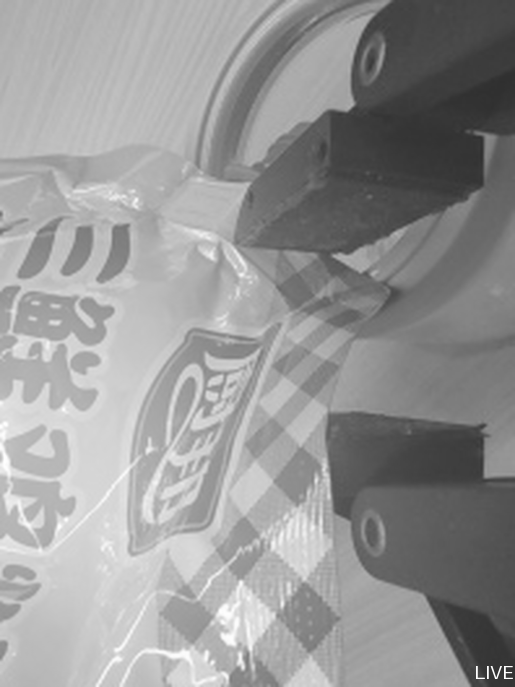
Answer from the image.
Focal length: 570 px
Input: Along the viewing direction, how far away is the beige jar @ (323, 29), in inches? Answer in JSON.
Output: {"answer_in": 5.1}
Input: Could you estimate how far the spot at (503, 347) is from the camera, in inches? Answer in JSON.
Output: {"answer_in": 7.3}
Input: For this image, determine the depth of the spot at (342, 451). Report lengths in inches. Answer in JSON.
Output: {"answer_in": 2.8}
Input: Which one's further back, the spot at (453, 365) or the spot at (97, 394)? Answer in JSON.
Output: {"answer": "spot at (453, 365)"}
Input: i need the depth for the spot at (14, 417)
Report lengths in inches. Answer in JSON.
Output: {"answer_in": 3.5}
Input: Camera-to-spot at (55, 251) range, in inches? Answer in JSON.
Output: {"answer_in": 3.4}
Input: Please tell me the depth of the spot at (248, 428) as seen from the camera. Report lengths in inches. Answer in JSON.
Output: {"answer_in": 3.1}
